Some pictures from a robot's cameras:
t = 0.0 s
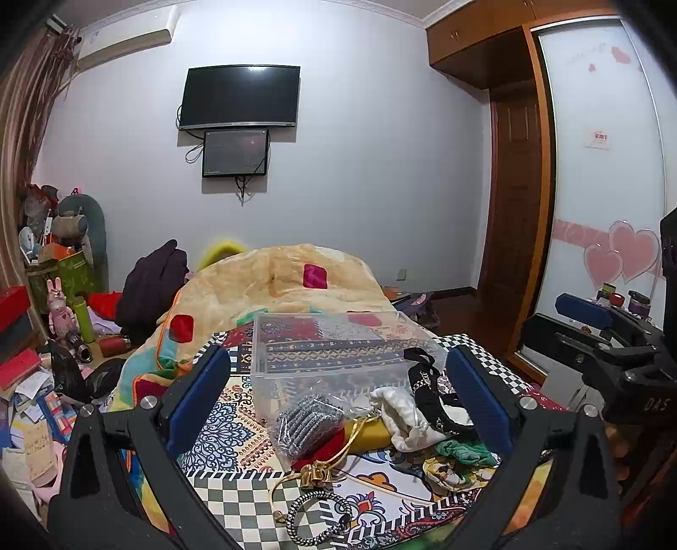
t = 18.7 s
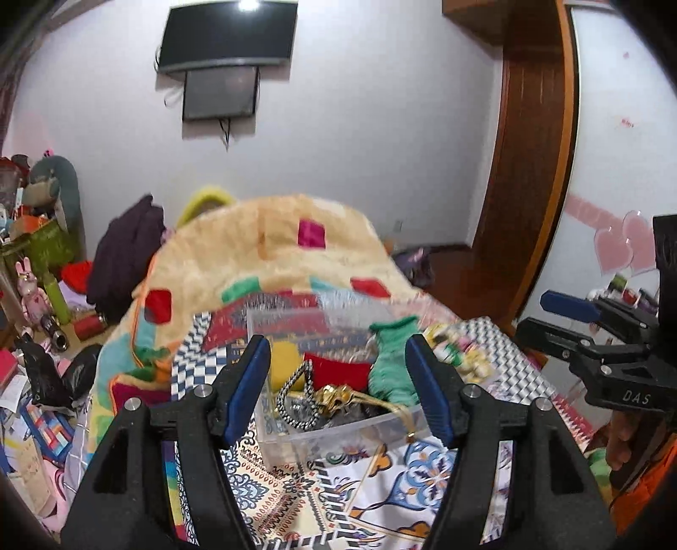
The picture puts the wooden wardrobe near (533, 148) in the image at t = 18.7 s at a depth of 139cm.
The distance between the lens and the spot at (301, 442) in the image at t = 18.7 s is 17cm.
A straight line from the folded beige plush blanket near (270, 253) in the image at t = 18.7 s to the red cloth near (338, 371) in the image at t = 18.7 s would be 49cm long.
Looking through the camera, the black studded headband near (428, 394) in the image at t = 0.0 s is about 24cm away.
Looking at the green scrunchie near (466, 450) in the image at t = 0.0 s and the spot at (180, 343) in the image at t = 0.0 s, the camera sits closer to the green scrunchie near (466, 450) in the image at t = 0.0 s.
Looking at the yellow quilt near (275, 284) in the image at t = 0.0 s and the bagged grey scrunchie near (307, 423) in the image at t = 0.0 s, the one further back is the yellow quilt.
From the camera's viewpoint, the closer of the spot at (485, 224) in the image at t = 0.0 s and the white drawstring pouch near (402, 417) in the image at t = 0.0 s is the white drawstring pouch near (402, 417) in the image at t = 0.0 s.
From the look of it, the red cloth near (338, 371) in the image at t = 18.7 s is 25cm from the camera.
